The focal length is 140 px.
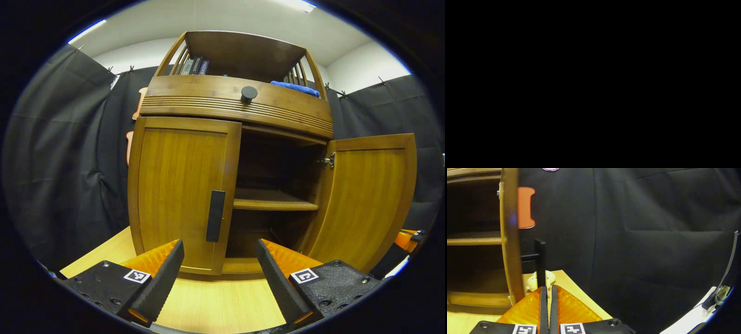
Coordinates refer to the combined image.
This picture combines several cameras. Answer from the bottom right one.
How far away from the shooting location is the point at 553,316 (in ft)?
0.275

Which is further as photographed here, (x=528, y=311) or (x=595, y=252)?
(x=595, y=252)

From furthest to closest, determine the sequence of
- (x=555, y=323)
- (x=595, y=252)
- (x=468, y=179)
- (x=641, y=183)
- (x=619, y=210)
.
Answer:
(x=595, y=252) → (x=619, y=210) → (x=641, y=183) → (x=468, y=179) → (x=555, y=323)

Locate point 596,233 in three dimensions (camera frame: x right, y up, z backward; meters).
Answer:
(0.026, 0.161, -1.097)

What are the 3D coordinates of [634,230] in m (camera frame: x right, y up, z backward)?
(0.269, 0.138, -0.854)

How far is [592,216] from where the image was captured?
3.445 ft

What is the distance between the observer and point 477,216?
48.1 centimetres

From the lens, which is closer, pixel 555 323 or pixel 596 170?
pixel 555 323

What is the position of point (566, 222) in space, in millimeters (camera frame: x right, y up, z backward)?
(-200, 241, -965)

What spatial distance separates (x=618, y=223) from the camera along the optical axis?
0.934 m

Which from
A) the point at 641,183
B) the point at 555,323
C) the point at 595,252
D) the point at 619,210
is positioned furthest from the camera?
the point at 595,252

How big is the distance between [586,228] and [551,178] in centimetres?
51.2

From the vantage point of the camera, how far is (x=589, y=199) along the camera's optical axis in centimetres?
99.7

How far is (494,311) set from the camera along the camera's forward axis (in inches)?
17.14

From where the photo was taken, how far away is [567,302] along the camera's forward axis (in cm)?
11.0

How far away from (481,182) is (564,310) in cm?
48.0

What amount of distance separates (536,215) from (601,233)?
52.5cm

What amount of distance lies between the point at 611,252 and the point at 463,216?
102.1 centimetres

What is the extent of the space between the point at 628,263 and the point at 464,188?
1040 millimetres

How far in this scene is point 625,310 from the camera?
975mm

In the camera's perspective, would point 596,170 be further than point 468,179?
Yes

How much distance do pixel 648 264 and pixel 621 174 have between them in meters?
0.701

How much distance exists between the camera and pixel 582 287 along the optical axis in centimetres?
122.1
